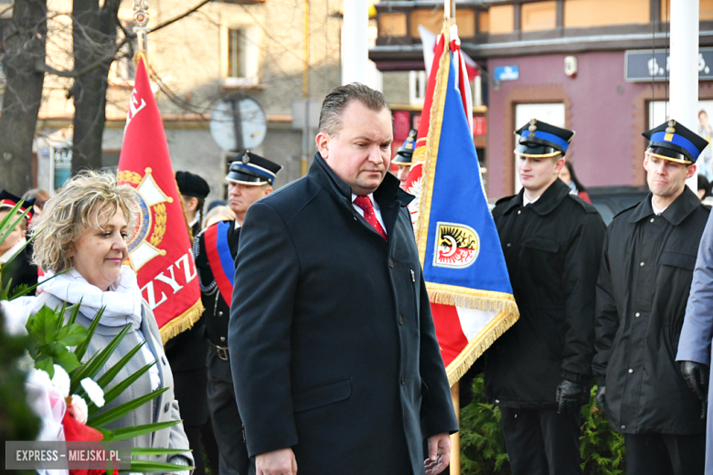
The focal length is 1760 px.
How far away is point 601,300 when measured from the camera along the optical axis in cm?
968

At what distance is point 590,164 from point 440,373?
92.0 ft

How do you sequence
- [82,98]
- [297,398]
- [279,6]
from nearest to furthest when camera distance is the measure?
[297,398] < [82,98] < [279,6]

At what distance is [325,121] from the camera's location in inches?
244

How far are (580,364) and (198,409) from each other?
3.31 meters

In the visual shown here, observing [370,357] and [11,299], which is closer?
[11,299]

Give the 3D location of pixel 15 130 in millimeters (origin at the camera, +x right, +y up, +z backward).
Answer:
(-3889, 1227, -20155)

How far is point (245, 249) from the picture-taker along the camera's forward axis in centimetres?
596

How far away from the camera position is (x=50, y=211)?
658 cm

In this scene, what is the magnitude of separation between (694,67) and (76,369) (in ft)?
27.2

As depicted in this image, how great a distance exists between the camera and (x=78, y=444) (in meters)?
3.16

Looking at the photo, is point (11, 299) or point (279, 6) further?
point (279, 6)

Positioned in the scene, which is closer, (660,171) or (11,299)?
(11,299)

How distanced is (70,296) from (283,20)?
4606cm

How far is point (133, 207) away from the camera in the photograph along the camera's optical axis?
7074mm

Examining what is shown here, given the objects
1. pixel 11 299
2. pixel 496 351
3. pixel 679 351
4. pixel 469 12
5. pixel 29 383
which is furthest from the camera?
pixel 469 12

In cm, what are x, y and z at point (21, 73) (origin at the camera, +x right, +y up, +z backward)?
(-376, 184, -1981)

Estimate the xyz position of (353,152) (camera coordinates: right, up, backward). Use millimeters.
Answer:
(-11, 293, -6053)

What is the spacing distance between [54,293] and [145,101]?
286 inches

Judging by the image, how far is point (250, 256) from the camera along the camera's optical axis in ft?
19.3

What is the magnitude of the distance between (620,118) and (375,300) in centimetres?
2835

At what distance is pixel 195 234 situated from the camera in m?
14.1

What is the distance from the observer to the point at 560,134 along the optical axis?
1055cm
